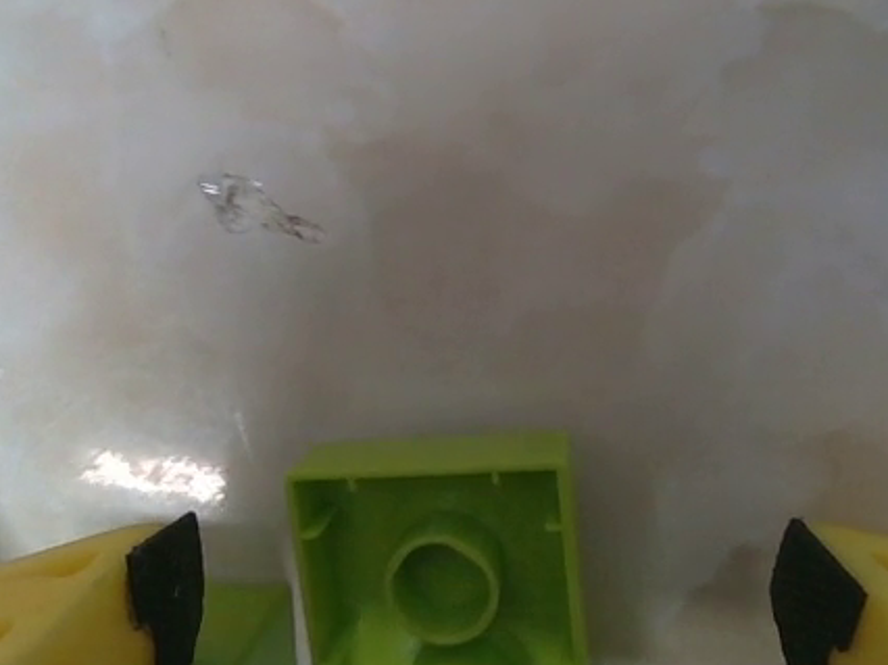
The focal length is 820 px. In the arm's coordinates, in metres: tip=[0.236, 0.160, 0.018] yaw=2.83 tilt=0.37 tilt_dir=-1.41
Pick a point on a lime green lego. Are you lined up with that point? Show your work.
Lime green lego: at (440, 574)
Going straight down, the gripper lands at: (485, 564)
Gap right in the image ~ -0.006 m
Gap up in the image ~ -0.002 m
Image right, in the arm's axes = (cos(yaw), sin(yaw)) = (cos(2.83), sin(2.83)) = (-0.952, 0.307)
Image up, in the arm's axes = (-sin(yaw), cos(yaw)) = (-0.307, -0.952)
Move = gap right * image right + gap up * image up = -0.006 * (-0.952, 0.307) + (-0.002) * (-0.307, -0.952) = (0.006, 0.000) m
Goal = tip + move = (0.236, 0.160) + (0.006, 0.000) = (0.242, 0.160) m
Length of the move = sqrt(0.006**2 + 0.000**2) = 0.006 m
Lined up (within 0.02 m)? 0.006 < 0.02, so yes
